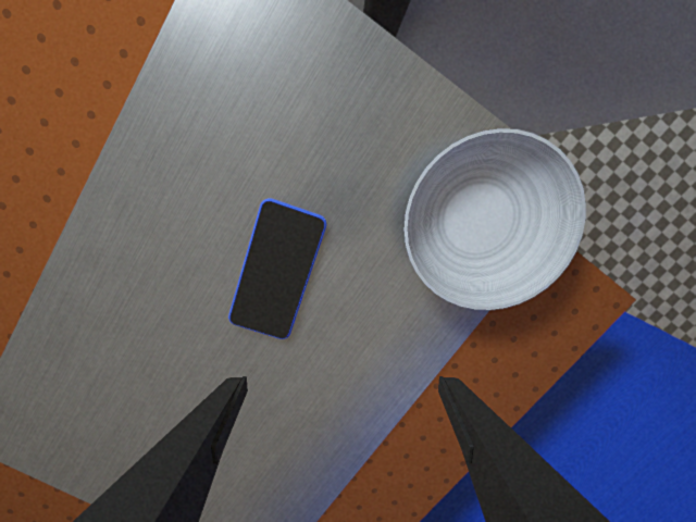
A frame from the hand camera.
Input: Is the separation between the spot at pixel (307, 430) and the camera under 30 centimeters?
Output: No.
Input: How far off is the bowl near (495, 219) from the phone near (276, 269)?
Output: About 23.8 centimeters.
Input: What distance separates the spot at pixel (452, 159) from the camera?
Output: Maybe 34.3 centimeters.
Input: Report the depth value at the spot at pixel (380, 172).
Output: The spot at pixel (380, 172) sits about 36.9 centimeters away.
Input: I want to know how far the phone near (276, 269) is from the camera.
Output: 38.4 centimeters.
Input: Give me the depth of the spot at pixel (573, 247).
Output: Roughly 34.6 centimeters.
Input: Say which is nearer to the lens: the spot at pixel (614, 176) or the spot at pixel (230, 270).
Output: The spot at pixel (230, 270) is closer.
